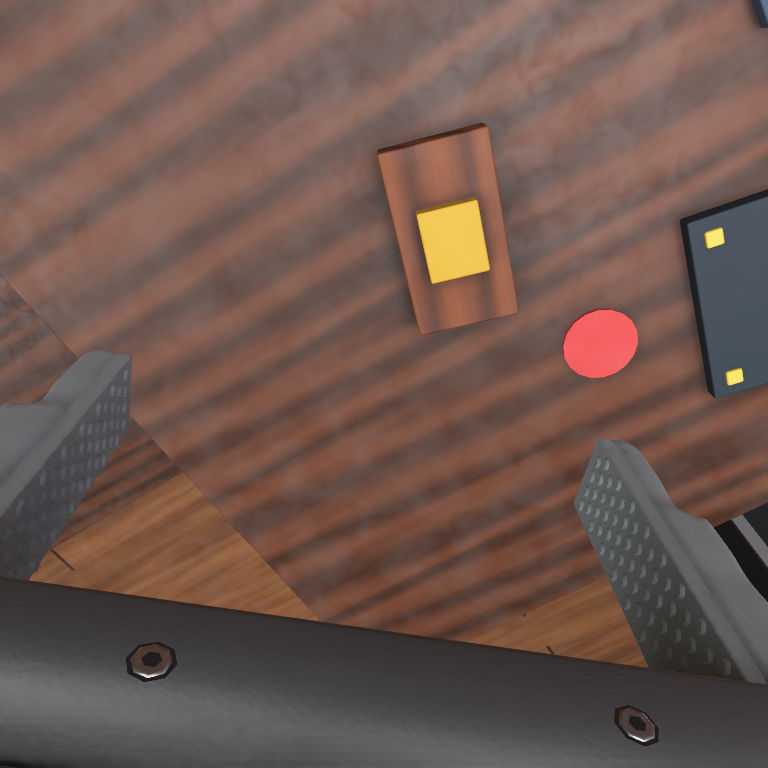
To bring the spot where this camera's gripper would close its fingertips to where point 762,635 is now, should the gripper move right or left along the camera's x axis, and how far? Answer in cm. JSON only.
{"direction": "right", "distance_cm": 6.5}

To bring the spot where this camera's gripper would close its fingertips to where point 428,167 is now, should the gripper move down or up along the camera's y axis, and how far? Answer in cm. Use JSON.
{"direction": "up", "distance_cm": 18.4}

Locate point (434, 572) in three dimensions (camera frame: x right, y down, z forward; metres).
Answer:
(0.057, 0.213, 0.768)

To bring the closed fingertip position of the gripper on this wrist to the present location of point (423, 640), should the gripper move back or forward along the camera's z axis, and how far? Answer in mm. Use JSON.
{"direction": "back", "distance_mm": 88}

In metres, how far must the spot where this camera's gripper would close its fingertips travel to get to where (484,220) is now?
0.433

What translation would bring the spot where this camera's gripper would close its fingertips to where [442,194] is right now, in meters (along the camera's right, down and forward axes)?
(0.052, -0.166, 0.388)

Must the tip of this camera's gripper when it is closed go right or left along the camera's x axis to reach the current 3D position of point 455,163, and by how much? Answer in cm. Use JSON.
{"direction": "right", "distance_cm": 6.1}

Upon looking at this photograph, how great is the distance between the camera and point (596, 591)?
1.800 m

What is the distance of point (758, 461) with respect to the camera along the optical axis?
70.6cm

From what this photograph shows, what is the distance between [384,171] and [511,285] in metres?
0.145

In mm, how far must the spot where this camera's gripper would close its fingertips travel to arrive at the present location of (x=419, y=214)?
409

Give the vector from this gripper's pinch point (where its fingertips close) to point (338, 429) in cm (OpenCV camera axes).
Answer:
(-4.1, 3.4, 51.9)

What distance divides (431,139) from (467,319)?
15.4 centimetres

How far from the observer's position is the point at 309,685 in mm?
68

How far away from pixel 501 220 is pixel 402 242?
8.4 centimetres

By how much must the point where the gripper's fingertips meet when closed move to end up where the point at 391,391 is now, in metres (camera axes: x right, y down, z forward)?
(0.012, -0.005, 0.501)

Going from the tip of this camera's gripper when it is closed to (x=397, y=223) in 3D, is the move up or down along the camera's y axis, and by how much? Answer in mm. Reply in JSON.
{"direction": "up", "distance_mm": 144}

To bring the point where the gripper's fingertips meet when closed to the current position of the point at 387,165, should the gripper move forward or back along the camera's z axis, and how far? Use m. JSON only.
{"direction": "forward", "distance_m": 0.378}

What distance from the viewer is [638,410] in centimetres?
67.8

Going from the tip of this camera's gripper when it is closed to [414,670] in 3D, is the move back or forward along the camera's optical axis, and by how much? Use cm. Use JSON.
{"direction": "back", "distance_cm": 9.2}
